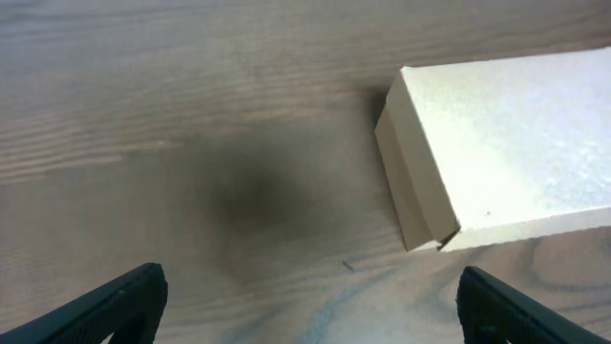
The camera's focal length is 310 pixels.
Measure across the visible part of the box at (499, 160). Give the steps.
Real size ≈ 14.9 cm
Edges: (490, 61), (507, 241)
Size in pixels = sqrt((507 - 490)^2 + (241 - 61)^2) = 181 px
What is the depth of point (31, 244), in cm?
28.4
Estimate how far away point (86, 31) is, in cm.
39.2
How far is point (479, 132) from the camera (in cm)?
22.8
